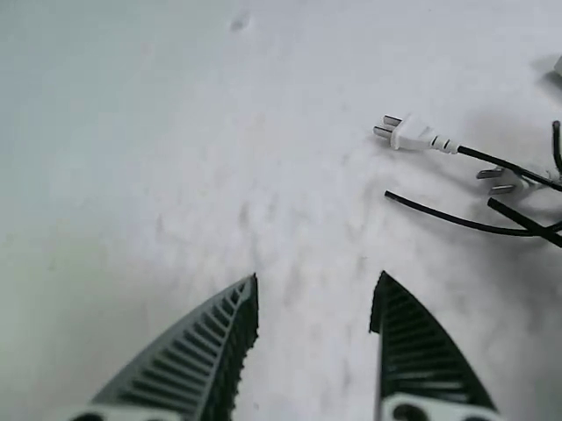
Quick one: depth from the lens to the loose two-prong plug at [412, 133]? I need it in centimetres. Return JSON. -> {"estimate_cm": 23.9}
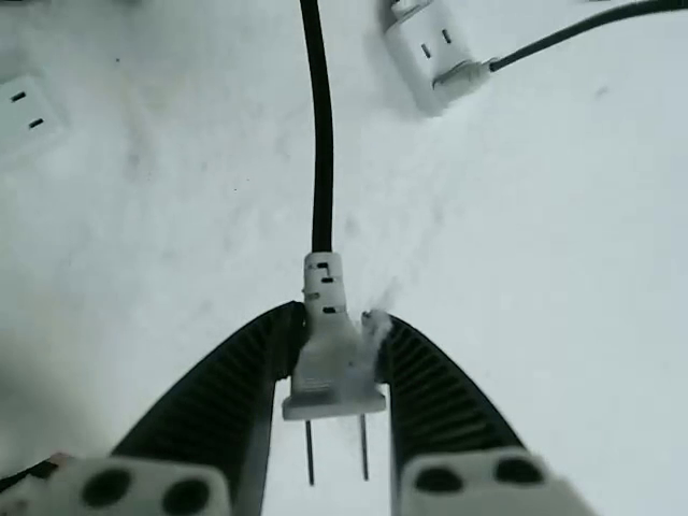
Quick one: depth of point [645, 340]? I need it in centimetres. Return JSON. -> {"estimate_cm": 31.2}
